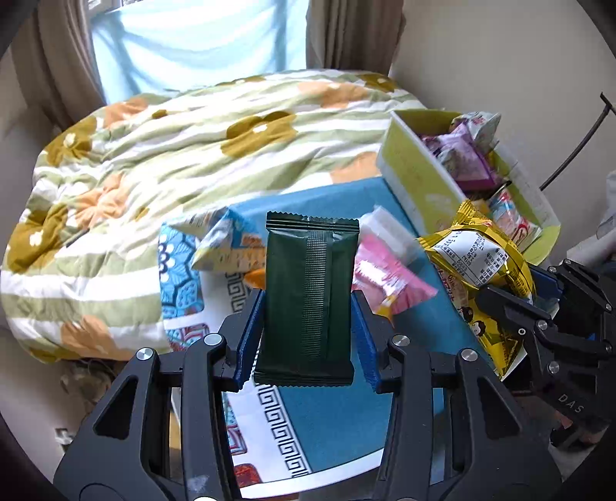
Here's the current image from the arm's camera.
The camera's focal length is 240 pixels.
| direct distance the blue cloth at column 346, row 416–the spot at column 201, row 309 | 0.240 meters. |
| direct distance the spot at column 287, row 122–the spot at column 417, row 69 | 0.911 meters. |
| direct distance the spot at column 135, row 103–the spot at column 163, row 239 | 1.033 meters. |
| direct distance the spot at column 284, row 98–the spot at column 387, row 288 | 0.891 meters. |
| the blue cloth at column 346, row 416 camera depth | 0.233 meters. |
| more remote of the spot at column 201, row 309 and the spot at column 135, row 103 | The spot at column 135, row 103. |
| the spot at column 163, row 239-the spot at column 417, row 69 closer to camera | The spot at column 163, row 239. |
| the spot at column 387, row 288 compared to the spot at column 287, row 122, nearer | The spot at column 387, row 288. |
